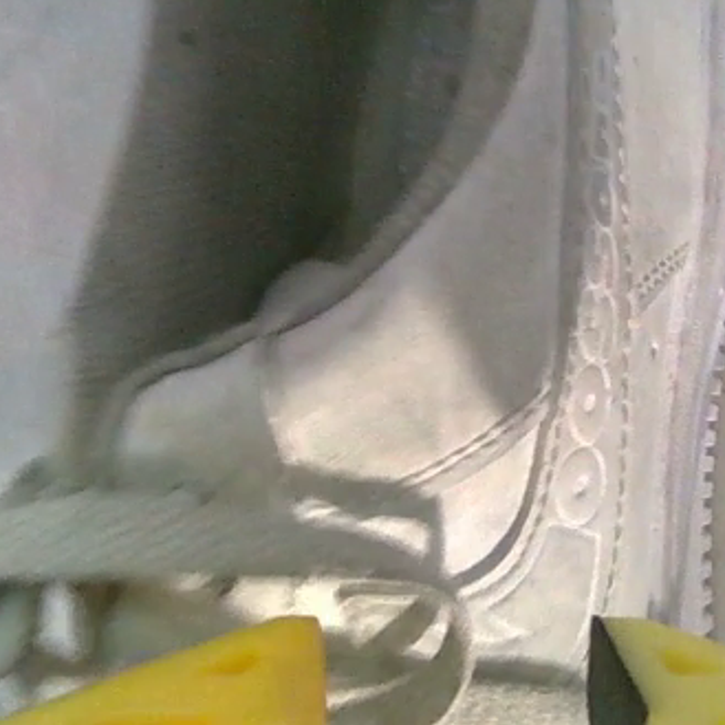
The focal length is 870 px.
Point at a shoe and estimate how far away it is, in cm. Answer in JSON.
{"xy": [402, 311], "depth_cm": 9.3}
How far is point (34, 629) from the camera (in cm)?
9.4
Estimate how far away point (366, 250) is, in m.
0.098
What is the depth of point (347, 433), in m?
0.092
